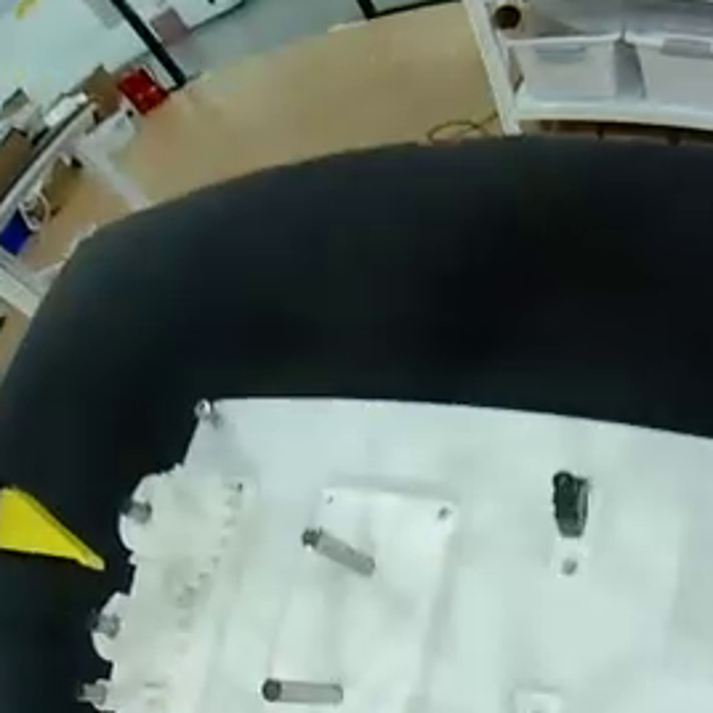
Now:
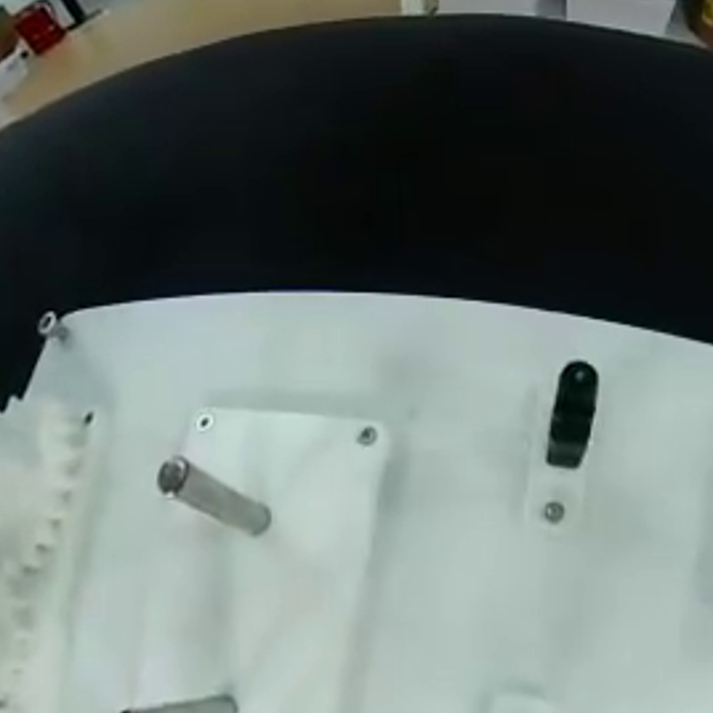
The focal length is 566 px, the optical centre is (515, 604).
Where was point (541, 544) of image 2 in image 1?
[560, 589]
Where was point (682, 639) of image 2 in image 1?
[659, 660]
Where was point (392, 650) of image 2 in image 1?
[453, 659]
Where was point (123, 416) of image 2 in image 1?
[266, 486]
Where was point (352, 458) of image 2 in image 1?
[432, 527]
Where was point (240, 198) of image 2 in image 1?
[348, 315]
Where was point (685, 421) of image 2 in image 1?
[671, 498]
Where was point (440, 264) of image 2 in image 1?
[498, 379]
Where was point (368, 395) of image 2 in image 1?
[443, 481]
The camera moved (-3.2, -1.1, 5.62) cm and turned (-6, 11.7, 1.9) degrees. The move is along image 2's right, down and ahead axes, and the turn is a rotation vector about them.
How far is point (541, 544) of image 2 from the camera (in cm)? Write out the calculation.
In image 1: (560, 589)
Lens distortion: small
With the camera's turn undone = (560, 589) rotated by (6, -11.7, -1.9) degrees = (442, 529)
Shift in x = 442 - 541 = -99 px
Pixels from centre = 442 - 515 = -73 px
Depth = (focal length * move right - pixels from centre * move ahead) / shift = (566 * (-3.2) - (-73) * 5.62) / (-99) = (-1811.2 - (-410.26)) / (-99) = -1400.94 / (-99) = 14.2 cm
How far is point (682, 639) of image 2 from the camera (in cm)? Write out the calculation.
In image 1: (659, 660)
Lens distortion: small
With the camera's turn undone = (659, 660) rotated by (6, -11.7, -1.9) degrees = (541, 597)
Shift in x = 541 - 682 = -141 px
Pixels from centre = 541 - 515 = 26 px
Depth = (focal length * move right - pixels from centre * move ahead) / shift = (566 * (-3.2) - 26 * 5.62) / (-141) = (-1811.2 - 146.12) / (-141) = -1957.32 / (-141) = 13.9 cm
